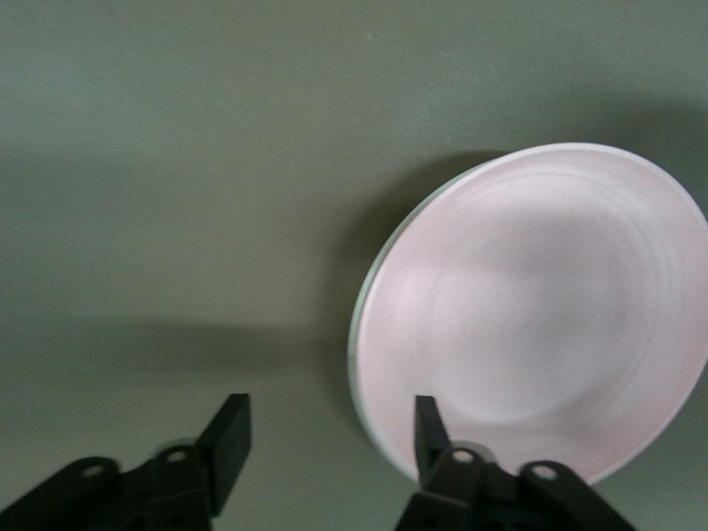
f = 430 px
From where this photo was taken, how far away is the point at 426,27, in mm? 202mm
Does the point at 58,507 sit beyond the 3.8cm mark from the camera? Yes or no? Yes
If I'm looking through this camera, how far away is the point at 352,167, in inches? 8.3in
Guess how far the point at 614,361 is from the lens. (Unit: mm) 255mm
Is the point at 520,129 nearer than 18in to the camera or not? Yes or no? Yes
